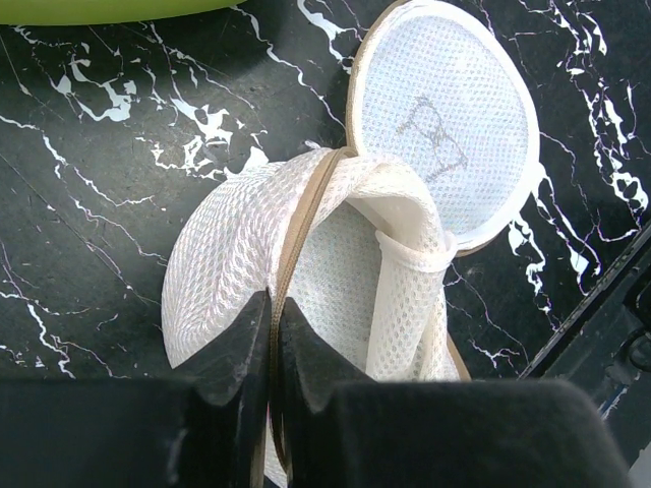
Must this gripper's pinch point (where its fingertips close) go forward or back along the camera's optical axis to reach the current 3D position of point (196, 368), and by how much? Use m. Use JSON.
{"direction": "back", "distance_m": 0.067}

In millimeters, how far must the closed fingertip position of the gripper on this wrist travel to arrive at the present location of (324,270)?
122

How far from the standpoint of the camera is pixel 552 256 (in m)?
0.342

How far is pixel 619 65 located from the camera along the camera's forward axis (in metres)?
0.363

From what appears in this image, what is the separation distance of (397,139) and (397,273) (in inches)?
4.37

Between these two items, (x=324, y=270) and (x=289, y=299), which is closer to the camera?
(x=289, y=299)

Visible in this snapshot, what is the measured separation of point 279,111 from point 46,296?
0.168 m

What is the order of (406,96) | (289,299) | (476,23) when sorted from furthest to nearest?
(476,23), (406,96), (289,299)

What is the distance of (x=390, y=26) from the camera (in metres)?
0.266

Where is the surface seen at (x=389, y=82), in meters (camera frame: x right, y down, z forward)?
(0.038, -0.097, 0.272)

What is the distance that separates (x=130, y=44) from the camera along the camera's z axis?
0.762 feet

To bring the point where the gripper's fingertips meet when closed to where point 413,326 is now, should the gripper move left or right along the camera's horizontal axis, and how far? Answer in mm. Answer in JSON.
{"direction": "right", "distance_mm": 56}

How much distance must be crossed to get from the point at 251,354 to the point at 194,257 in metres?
0.112

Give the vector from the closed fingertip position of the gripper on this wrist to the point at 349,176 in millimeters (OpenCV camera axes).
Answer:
(26, -44, 11)

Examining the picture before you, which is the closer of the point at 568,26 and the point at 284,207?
the point at 284,207

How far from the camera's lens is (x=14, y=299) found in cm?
21.3

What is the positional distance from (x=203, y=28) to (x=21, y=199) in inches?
5.43

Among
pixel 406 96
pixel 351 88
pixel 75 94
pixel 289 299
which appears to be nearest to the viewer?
pixel 289 299

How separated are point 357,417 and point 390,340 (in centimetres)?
18.2

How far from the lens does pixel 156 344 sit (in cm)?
23.9

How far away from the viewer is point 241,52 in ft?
0.836

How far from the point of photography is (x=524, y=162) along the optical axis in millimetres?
320

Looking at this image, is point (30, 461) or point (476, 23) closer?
point (30, 461)

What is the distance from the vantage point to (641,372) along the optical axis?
0.376 m

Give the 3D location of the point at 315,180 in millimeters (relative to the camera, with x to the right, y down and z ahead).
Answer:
(-4, -22, 152)

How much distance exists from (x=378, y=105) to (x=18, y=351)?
24.4 centimetres

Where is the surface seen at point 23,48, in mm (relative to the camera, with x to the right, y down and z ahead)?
(-157, -102, 213)
